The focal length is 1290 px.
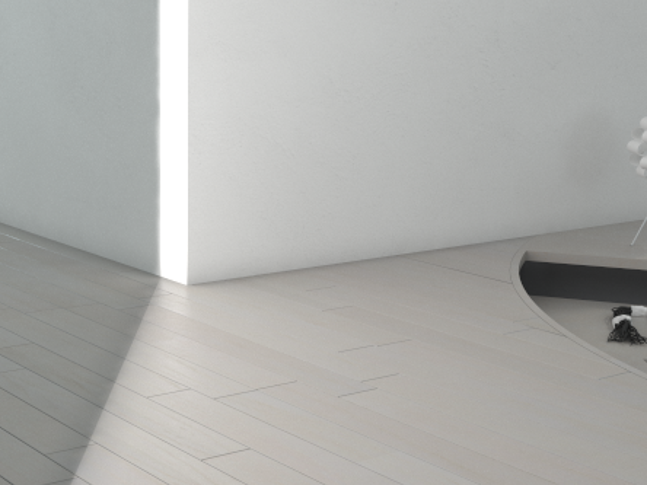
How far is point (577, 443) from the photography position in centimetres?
289

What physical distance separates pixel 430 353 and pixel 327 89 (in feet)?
4.36

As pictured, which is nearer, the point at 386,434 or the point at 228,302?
the point at 386,434

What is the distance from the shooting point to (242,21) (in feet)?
14.1

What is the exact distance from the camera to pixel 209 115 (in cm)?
427

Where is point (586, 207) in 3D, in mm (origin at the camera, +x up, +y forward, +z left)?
(143, 5560, -1092)

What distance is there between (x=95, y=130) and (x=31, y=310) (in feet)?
3.28

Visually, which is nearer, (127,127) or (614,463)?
(614,463)

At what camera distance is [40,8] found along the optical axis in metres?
4.92

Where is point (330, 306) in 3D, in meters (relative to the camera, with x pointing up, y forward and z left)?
(-0.20, 4.07, -0.02)

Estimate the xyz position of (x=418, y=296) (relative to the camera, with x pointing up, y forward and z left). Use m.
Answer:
(-0.18, 4.24, -0.31)

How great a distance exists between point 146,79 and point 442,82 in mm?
1168

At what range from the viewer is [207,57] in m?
4.23

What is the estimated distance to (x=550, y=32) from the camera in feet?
17.2

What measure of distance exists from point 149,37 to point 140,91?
0.19 meters

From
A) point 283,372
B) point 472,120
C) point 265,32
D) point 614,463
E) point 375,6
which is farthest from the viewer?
point 472,120

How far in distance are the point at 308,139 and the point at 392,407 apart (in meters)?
1.65

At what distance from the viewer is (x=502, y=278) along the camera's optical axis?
4539 millimetres

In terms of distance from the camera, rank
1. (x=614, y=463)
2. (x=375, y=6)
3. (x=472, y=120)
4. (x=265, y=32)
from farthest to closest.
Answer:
(x=472, y=120), (x=375, y=6), (x=265, y=32), (x=614, y=463)

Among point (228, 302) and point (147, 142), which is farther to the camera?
point (147, 142)

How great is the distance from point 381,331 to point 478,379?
51cm

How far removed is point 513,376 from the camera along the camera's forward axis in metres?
3.38

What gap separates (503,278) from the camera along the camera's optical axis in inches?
179
